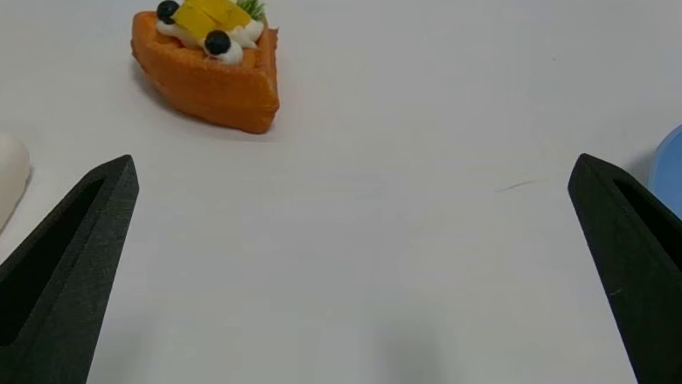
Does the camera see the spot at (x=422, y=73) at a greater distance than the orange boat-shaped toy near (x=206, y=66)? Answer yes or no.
Yes
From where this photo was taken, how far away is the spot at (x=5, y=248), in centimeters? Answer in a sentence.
The estimated depth of the spot at (x=5, y=248) from the camera is 23 cm.
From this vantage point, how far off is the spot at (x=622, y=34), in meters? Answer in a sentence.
Relative to the camera, the spot at (x=622, y=34) sits at a depth of 0.41 m.
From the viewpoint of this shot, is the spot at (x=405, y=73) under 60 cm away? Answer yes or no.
Yes
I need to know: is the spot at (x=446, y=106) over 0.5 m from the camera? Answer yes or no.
No
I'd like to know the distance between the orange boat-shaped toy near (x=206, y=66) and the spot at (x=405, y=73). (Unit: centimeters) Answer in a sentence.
A string stretched from the orange boat-shaped toy near (x=206, y=66) to the spot at (x=405, y=73) would measure 13 cm.
